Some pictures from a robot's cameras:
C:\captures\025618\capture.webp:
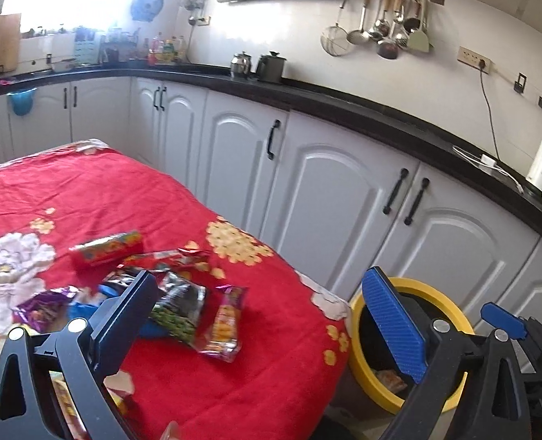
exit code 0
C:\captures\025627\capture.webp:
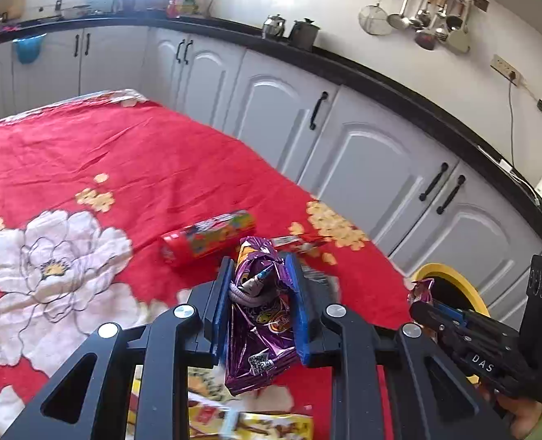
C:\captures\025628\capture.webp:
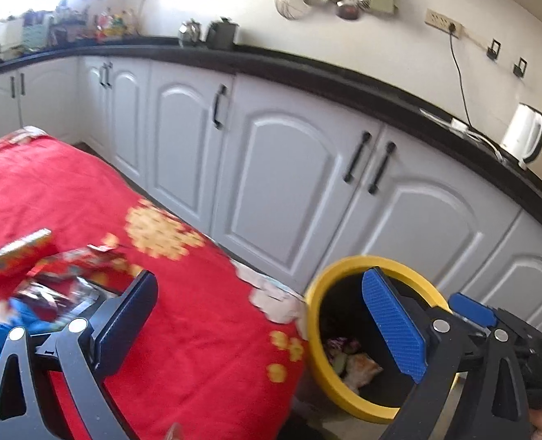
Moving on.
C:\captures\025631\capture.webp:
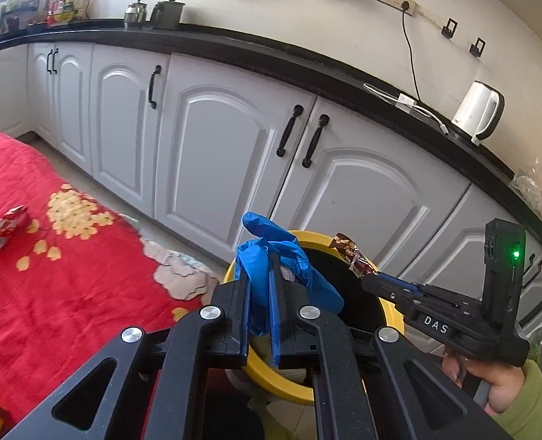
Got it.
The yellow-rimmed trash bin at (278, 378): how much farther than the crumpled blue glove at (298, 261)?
9.4 centimetres

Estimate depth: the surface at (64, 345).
13.0 centimetres

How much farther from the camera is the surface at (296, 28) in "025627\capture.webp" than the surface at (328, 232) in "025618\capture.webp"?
21.5 centimetres

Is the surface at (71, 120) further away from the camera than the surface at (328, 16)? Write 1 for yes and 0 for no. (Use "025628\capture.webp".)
1

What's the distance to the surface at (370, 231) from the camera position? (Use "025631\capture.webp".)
58.4 centimetres

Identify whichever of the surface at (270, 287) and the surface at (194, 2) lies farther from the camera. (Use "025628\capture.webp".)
the surface at (194, 2)

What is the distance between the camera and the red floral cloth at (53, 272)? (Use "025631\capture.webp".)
16.7 centimetres

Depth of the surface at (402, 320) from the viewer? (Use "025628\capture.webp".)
7.7 centimetres

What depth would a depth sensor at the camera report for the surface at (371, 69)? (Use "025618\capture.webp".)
95.0 centimetres

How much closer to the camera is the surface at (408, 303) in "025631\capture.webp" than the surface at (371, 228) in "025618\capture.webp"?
47.6 centimetres

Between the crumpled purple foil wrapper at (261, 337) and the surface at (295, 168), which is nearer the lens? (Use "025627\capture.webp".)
the crumpled purple foil wrapper at (261, 337)

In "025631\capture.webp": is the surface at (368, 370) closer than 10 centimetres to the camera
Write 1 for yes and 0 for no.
1

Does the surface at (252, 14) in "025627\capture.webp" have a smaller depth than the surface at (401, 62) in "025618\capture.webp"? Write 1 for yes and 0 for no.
0

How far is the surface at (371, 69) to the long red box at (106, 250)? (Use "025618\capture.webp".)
121.4 centimetres

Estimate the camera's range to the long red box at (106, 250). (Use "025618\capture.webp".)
23.2 centimetres

